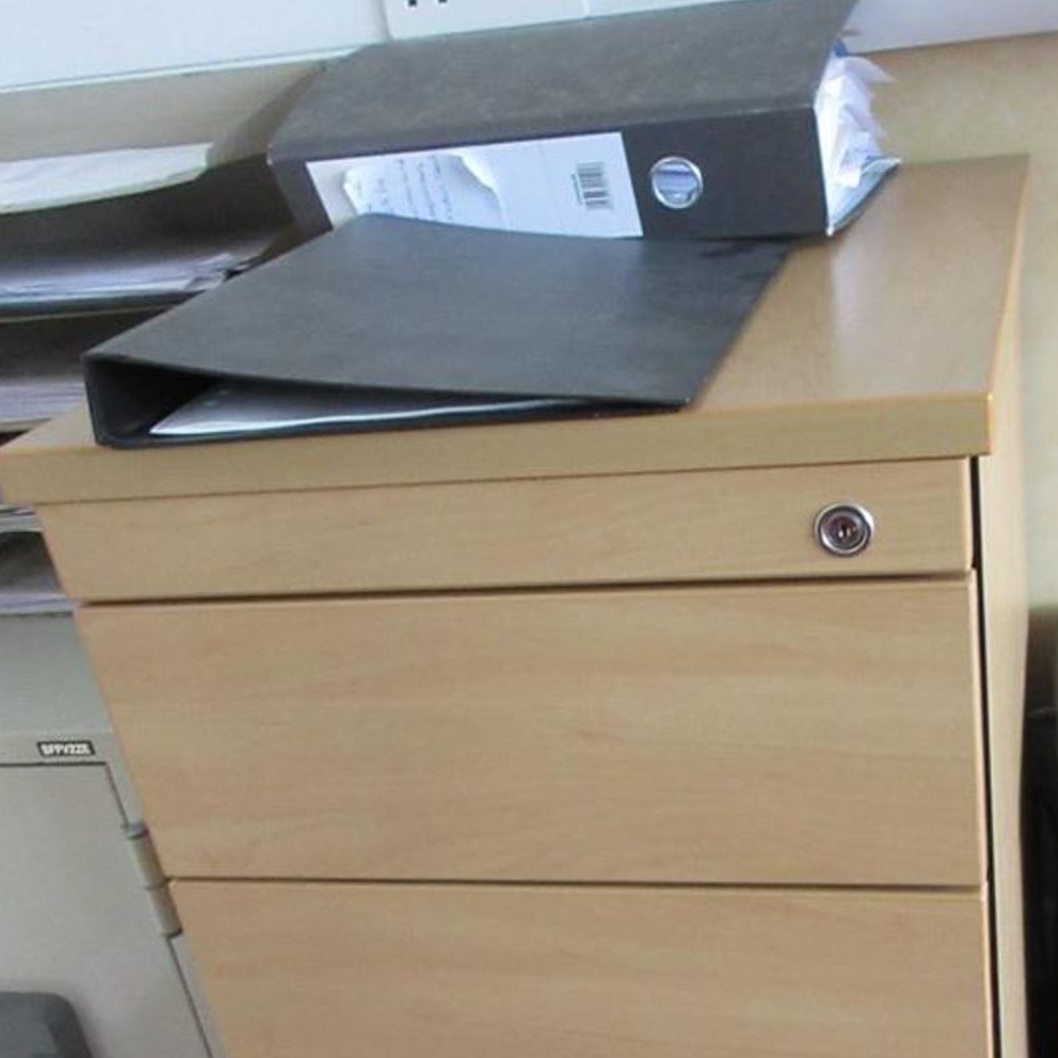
Distance of the grey lever arch file seen at (434, 332) from the lens? Roughly is fine. Answer in a sentence. The estimated depth of the grey lever arch file seen at (434, 332) from the camera is 97 cm.
Distance of the top drawer of pedestal seen at (525, 534) from the lens? Roughly is fine. Answer in a sentence. The estimated depth of the top drawer of pedestal seen at (525, 534) from the camera is 96 cm.
Distance of point (876, 987) from the lens? Roughly is fine. Answer in a sentence. The estimated depth of point (876, 987) from the camera is 104 cm.
Distance of the wooden pedestal drawer unit seen at (623, 901) from the lens? Roughly is fine. Answer in a sentence. The estimated depth of the wooden pedestal drawer unit seen at (623, 901) from the camera is 105 cm.
Distance of point (518, 1034) from the lens? Roughly is fine. Answer in a sentence. The estimated depth of point (518, 1034) from the camera is 110 cm.
